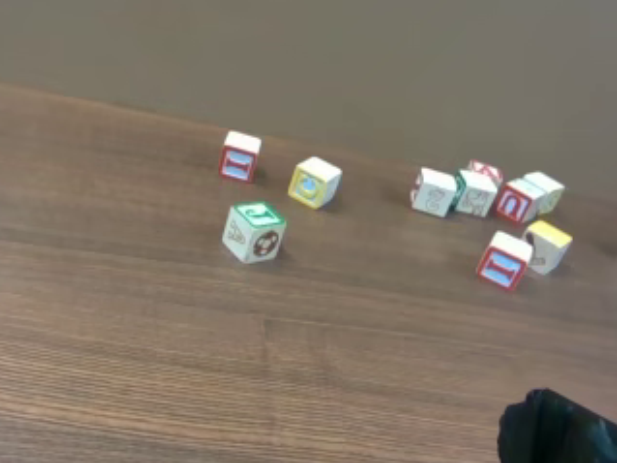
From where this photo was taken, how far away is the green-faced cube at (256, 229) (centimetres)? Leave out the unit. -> 42.0
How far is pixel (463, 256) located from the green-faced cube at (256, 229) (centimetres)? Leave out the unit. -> 19.8
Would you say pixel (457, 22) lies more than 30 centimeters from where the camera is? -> Yep
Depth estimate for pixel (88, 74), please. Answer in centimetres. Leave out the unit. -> 57.5
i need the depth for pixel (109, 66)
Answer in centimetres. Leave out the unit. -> 57.4
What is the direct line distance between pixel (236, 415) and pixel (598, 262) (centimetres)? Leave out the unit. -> 41.0
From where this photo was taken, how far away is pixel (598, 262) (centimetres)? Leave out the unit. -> 60.1
